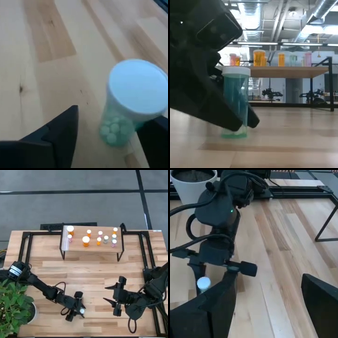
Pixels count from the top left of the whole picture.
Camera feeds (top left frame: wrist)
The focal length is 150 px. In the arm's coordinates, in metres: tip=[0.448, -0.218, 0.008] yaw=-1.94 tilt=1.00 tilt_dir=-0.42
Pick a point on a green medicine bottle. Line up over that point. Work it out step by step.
Green medicine bottle: pixel (130, 109)
Spot straight below the gripper: (104, 116)
Error right in the image ~ 0.000 m
Error up in the image ~ -0.026 m (as if seen from straight overhead; perspective puts the point's pixel above the landing spot)
Image right, in the arm's axes = (cos(yaw), sin(yaw)) = (cos(-1.94), sin(-1.94)) = (-0.361, -0.933)
Image up, in the arm's axes = (-sin(yaw), cos(yaw)) = (0.933, -0.361)
Move = error right * image right + error up * image up = 0.000 * (-0.361, -0.933) + (-0.026) * (0.933, -0.361) = (-0.024, 0.009) m
New position = tip + move = (0.448, -0.218) + (-0.024, 0.009) = (0.424, -0.209) m
Distance to move = sqrt((-0.024)**2 + 0.009**2) = 0.026 m
Already lined up (within 0.02 m)? 0.026 >= 0.02, so no
